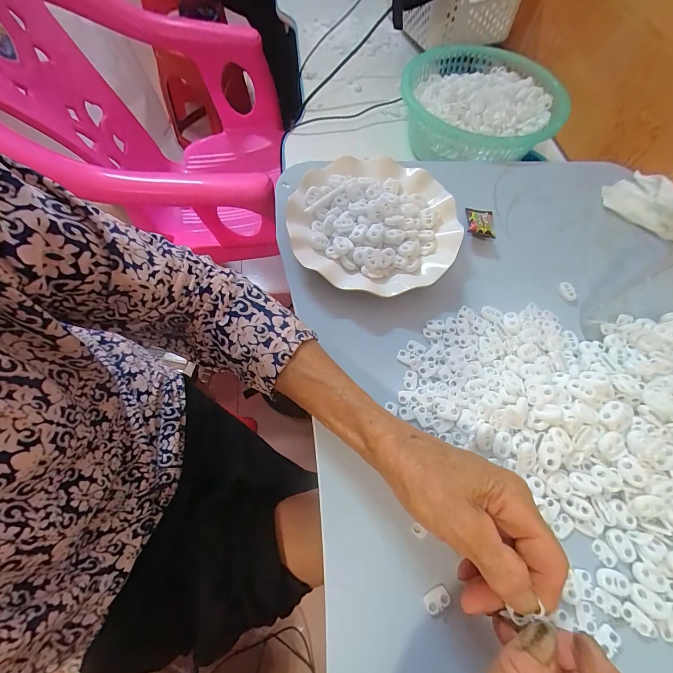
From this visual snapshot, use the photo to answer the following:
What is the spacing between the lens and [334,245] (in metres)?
0.33

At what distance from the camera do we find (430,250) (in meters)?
0.35

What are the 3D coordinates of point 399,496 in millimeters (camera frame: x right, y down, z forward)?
(39, 99, 201)

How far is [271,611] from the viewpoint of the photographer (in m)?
0.35

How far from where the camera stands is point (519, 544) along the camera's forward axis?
7.42 inches

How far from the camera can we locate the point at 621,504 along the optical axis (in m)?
0.26

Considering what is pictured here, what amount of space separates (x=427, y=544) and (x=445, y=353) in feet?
0.52

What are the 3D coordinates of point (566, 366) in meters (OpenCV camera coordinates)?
(0.215, 0.028, 0.304)

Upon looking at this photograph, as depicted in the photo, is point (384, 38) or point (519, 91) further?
point (384, 38)

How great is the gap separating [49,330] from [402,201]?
0.34m

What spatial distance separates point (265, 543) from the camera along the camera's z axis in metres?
0.37

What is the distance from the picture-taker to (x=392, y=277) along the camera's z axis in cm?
33.1

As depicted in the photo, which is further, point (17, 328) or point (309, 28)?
point (309, 28)

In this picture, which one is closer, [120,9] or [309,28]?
[120,9]

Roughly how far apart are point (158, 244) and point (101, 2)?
0.85 meters

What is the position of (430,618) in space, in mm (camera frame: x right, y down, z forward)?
(64, 193, 224)

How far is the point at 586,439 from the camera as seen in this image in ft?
0.88

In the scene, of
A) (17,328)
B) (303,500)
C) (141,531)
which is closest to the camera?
(17,328)

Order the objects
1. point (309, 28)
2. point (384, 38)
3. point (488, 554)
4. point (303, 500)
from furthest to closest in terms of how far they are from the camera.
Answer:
1. point (309, 28)
2. point (384, 38)
3. point (303, 500)
4. point (488, 554)

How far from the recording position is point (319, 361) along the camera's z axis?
0.26 m

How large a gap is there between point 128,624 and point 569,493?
1.367 feet

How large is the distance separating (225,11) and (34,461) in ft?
6.20

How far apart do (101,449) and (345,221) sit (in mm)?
319
